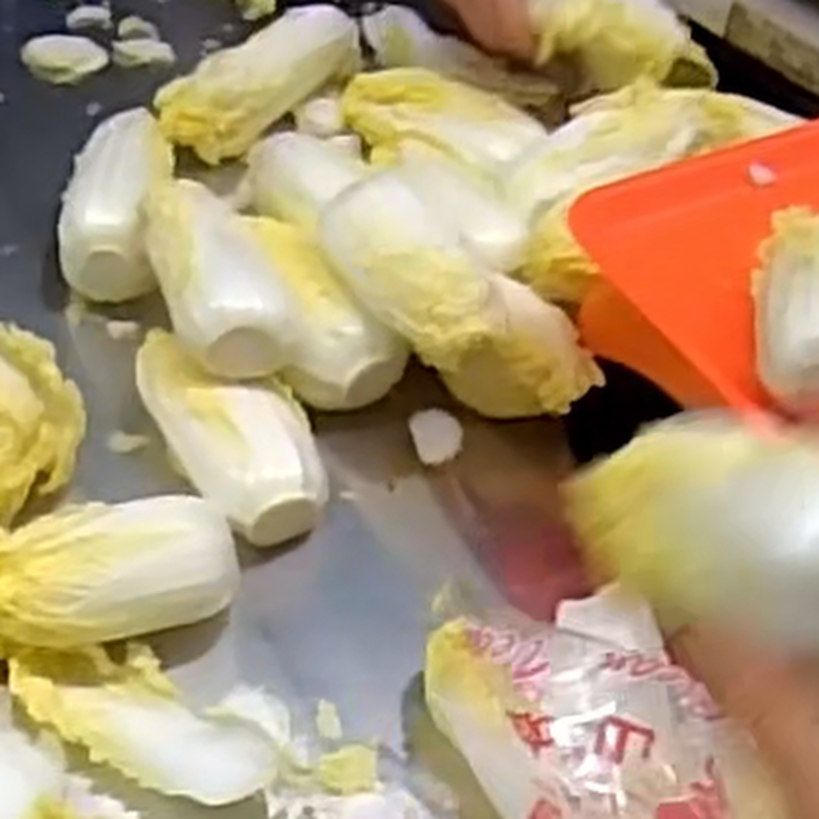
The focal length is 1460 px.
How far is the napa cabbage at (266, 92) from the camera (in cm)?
81.5
